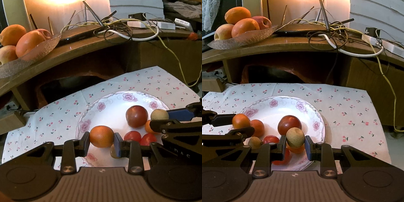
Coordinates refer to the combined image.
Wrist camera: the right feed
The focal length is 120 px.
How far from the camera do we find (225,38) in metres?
0.266

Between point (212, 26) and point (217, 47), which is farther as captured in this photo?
point (212, 26)

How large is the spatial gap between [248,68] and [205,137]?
371 millimetres

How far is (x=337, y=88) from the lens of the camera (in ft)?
1.107

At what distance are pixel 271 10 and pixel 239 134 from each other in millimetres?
668

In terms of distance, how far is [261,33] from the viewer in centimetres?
26.9

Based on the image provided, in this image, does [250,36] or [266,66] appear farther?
[266,66]

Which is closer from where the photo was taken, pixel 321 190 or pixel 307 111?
pixel 321 190

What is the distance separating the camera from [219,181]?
3.7cm

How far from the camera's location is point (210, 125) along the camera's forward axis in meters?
0.239

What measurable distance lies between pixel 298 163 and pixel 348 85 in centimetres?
27.6

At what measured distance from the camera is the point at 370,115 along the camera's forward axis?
0.846 feet

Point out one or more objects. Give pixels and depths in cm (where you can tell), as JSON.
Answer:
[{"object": "small red fruit", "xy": [271, 139], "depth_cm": 18.7}, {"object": "cherry-print cloth", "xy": [342, 105], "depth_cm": 28.7}, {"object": "brown fruit", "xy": [255, 142], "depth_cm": 18.6}, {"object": "glass dish", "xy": [243, 38]}, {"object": "dark red fruit", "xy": [289, 125]}, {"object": "tan-green round fruit", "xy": [295, 137], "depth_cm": 13.2}]

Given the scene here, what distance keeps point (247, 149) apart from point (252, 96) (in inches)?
10.93

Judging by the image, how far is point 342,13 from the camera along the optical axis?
0.478 m

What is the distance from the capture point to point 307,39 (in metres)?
0.321

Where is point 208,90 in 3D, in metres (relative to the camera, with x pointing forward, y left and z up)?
(0.359, 0.371, 0.049)

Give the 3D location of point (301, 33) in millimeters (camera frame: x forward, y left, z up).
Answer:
(357, 2, 228)
